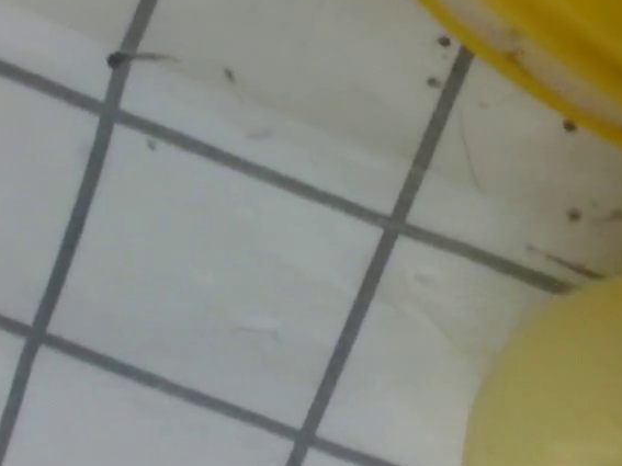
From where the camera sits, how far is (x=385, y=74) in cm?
15.9

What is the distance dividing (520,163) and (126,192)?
65 mm

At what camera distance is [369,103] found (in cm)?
16.0

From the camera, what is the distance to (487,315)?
0.163m

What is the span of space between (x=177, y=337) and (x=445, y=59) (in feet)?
0.212

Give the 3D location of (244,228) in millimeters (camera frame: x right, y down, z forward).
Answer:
(-11, -1, 166)

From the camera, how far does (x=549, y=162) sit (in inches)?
6.18

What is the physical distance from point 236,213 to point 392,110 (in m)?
0.031

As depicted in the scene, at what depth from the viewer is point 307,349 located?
16.8cm

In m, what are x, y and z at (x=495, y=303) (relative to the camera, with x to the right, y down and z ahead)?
(0.030, 0.012, 0.162)

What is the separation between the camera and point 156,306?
0.171 meters

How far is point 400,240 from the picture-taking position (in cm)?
16.3

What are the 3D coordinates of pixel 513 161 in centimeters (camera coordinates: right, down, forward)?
(3.2, -1.1, 15.8)

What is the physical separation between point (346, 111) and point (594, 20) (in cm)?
7.6

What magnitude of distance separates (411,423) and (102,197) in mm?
65

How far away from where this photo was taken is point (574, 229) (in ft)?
0.518

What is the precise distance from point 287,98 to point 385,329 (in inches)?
1.63

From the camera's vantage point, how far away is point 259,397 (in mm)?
171
